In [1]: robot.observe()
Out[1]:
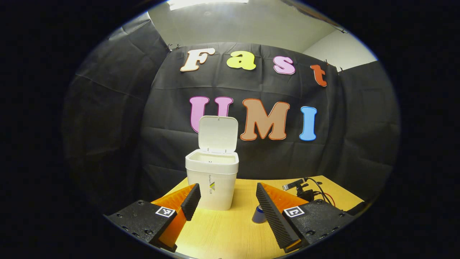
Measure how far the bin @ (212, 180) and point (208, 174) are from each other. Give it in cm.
2.9 centimetres

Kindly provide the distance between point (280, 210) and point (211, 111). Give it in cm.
71.7 centimetres

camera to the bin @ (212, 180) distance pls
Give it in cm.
35.8 centimetres

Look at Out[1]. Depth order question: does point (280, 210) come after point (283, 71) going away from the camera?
no

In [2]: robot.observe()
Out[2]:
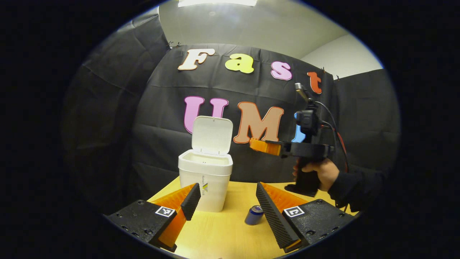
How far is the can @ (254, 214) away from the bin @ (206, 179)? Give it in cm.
22.9 centimetres

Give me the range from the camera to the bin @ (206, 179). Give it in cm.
34.3 centimetres

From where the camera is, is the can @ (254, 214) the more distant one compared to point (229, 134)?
no

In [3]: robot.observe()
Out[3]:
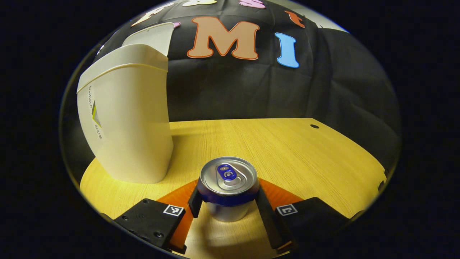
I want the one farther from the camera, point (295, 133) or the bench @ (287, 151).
point (295, 133)

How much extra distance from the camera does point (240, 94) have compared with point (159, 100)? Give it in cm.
31.7 centimetres

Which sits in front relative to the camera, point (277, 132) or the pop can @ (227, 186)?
the pop can @ (227, 186)

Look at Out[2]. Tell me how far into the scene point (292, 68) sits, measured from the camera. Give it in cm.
71.7 centimetres

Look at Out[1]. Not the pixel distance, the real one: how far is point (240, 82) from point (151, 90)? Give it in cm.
74.6 centimetres

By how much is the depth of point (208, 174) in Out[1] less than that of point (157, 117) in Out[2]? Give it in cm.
34.0 centimetres

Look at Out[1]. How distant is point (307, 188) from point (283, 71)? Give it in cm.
95.3 centimetres

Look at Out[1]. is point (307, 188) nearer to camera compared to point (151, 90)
yes

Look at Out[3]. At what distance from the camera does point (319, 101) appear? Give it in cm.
56.1 centimetres

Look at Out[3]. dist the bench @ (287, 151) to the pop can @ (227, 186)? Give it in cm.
27.4 centimetres

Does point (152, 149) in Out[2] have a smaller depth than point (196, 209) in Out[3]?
no

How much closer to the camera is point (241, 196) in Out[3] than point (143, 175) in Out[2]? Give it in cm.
58.3 centimetres

